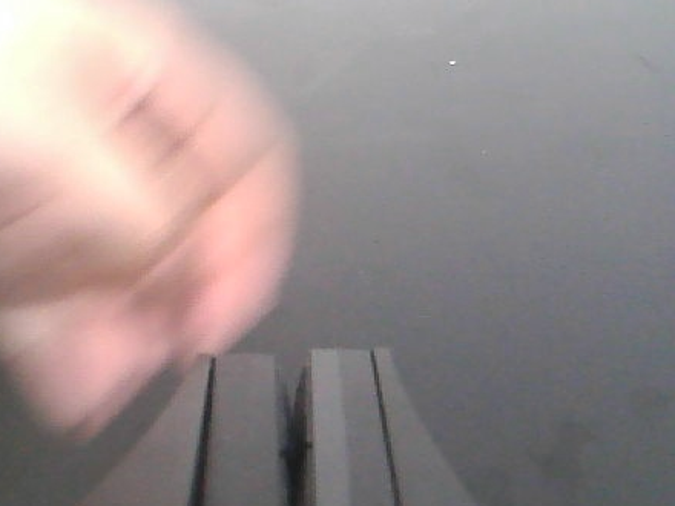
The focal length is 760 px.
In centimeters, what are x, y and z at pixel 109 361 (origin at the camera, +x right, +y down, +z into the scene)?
(-5.6, 2.6, 18.4)

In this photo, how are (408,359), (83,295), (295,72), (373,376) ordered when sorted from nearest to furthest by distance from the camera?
(373,376)
(83,295)
(408,359)
(295,72)

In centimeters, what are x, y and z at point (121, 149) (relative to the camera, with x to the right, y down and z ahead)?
(-4.7, -2.3, 16.2)

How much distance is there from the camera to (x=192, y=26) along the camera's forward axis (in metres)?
0.569

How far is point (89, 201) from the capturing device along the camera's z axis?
15.3 cm

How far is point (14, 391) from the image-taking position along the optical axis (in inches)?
11.33

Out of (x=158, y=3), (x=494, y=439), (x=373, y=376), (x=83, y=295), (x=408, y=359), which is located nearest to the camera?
(x=373, y=376)

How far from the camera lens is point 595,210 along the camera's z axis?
388 mm

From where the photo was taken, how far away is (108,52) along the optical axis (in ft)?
0.546

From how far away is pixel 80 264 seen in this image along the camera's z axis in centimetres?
16.1

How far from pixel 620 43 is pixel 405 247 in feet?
0.952

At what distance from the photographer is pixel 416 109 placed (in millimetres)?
469

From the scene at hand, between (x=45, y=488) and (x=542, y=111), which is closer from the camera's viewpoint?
(x=45, y=488)

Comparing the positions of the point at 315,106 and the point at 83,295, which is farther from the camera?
the point at 315,106

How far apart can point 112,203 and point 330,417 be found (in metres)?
0.080

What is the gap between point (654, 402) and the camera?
29.2cm

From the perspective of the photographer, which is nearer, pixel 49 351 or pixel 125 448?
pixel 49 351

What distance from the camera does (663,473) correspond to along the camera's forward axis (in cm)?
26.8

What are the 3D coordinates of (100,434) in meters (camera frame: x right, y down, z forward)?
(-0.085, 0.065, 0.273)

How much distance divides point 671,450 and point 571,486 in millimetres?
41

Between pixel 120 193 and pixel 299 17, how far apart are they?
1.522 ft

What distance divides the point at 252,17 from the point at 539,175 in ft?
0.936

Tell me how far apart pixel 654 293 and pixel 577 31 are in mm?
290
